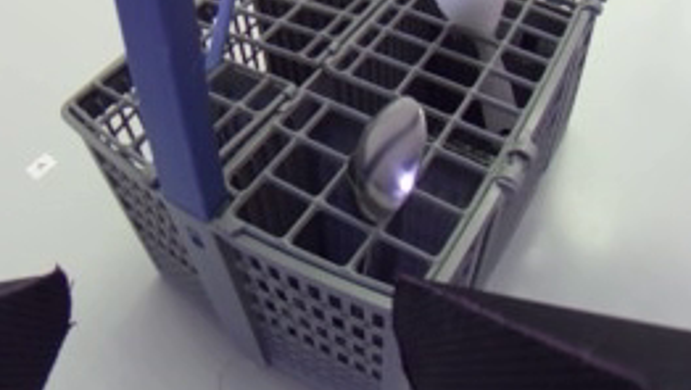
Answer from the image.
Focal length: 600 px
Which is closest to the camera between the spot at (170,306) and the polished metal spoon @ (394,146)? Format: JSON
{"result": "polished metal spoon @ (394,146)"}
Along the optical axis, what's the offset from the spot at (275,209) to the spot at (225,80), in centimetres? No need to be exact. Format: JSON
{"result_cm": 3}
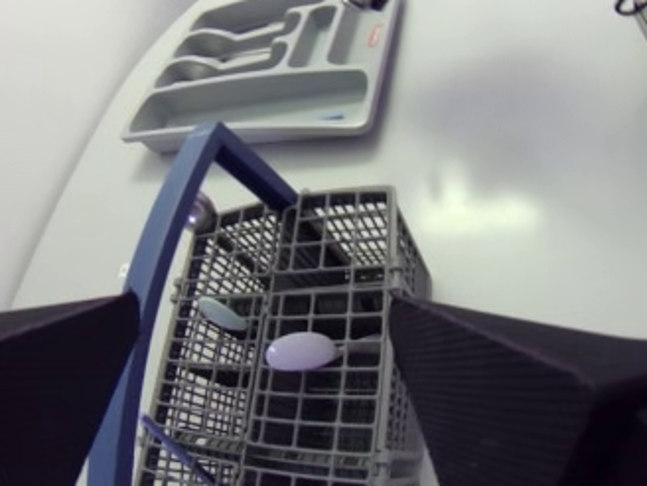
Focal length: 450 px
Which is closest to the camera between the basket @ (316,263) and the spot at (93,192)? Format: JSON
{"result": "basket @ (316,263)"}
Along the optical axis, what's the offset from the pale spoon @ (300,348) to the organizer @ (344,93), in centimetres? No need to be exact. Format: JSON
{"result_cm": 28}
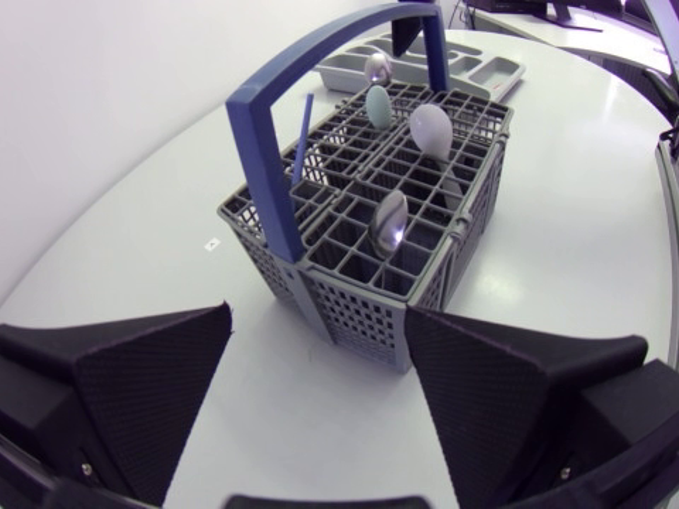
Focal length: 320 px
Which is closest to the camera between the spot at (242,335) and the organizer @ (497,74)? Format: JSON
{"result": "spot at (242,335)"}
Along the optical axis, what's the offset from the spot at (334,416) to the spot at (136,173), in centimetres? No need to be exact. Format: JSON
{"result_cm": 31}
